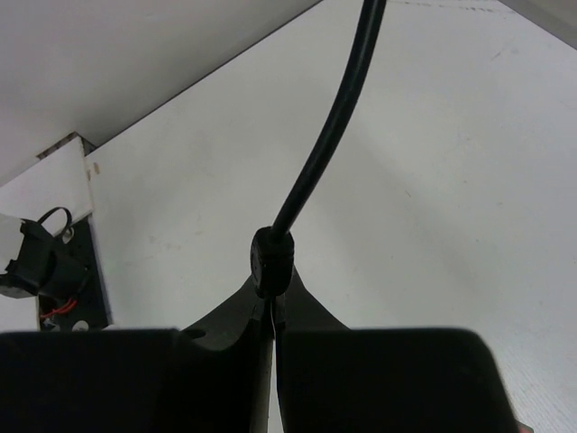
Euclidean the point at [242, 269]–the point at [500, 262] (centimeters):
29.7
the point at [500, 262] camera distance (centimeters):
36.9
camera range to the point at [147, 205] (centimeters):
55.8
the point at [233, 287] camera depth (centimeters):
45.5
